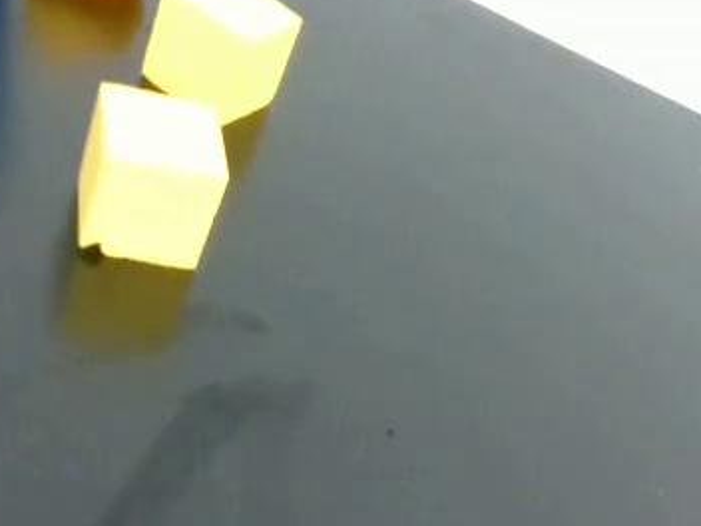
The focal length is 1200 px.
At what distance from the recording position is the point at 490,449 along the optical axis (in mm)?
352

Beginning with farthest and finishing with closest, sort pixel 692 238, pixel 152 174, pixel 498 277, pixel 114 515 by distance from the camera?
1. pixel 692 238
2. pixel 498 277
3. pixel 152 174
4. pixel 114 515

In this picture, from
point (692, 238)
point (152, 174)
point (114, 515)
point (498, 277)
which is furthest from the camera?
point (692, 238)

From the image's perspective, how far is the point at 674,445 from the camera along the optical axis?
1.271 ft

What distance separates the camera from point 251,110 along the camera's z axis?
44.4 centimetres

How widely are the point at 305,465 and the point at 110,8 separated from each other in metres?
0.220

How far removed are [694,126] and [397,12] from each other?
6.07 inches

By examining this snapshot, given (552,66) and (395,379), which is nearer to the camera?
(395,379)

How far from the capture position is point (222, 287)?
1.183 feet

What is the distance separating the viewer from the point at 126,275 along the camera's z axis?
1.140 ft

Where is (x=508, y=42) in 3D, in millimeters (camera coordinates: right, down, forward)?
(75, -104, 578)

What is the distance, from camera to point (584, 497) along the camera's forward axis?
0.352 metres

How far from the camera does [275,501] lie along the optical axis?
0.305 m

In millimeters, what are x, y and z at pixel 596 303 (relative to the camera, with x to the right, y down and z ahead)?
(88, 15, 434)

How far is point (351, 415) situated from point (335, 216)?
0.310 feet

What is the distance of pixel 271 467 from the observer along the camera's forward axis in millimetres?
313

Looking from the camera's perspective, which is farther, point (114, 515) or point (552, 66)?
point (552, 66)

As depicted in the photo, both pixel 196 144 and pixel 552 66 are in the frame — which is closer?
pixel 196 144

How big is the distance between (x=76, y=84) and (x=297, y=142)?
80mm

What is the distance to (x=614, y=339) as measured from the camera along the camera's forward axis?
0.420m

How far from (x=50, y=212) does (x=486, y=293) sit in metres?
0.148

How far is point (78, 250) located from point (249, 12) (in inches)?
4.69

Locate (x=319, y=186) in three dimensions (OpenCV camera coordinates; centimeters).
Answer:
(-1.1, -2.7, 42.3)
